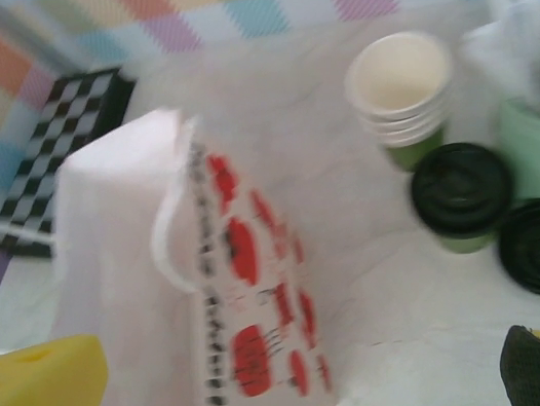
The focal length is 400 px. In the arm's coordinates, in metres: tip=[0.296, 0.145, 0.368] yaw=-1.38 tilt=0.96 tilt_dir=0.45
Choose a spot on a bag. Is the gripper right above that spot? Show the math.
Bag: at (182, 267)
Spot straight below the gripper: (429, 385)
Gap right in the picture ≈ -0.116 m
Gap up in the picture ≈ 0.063 m
Picture right, in the arm's axes = (cos(yaw), sin(yaw)) = (cos(-1.38), sin(-1.38)) = (0.190, -0.982)
Picture up, in the arm's axes = (-sin(yaw), cos(yaw)) = (0.982, 0.190)
Move = gap right · picture right + gap up · picture up = -0.116 · (0.190, -0.982) + 0.063 · (0.982, 0.190) = (0.040, 0.126) m
Goal = tip + move = (0.296, 0.145) + (0.040, 0.126) = (0.336, 0.271) m
Length of the move = √(0.040² + 0.126²) = 0.132 m
Lined up (within 0.02 m)? 0.132 ≥ 0.02, so no
